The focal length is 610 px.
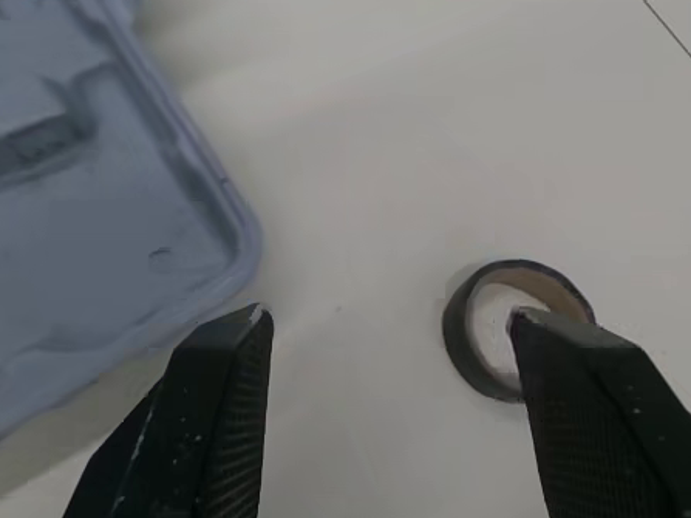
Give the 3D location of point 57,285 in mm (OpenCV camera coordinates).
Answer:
(-71, 7, 149)

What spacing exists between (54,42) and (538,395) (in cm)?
15.5

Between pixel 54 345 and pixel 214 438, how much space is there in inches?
3.82

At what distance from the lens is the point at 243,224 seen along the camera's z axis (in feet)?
0.49

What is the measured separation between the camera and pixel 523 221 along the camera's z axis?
19.1 centimetres

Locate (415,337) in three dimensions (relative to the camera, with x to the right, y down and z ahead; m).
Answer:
(0.020, 0.023, 0.171)

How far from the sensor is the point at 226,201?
6.00 inches

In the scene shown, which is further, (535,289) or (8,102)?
(535,289)

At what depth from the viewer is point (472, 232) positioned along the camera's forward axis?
186 millimetres

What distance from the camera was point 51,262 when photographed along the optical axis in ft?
0.49

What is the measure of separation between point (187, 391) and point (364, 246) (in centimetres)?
11.2

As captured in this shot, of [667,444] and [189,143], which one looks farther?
[189,143]

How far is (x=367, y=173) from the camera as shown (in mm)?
184

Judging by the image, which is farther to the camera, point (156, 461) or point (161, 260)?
point (161, 260)

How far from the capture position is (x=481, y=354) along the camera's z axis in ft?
0.55

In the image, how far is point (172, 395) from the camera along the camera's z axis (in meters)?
0.07

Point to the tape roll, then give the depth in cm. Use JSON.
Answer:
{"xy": [473, 354], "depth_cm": 16.6}
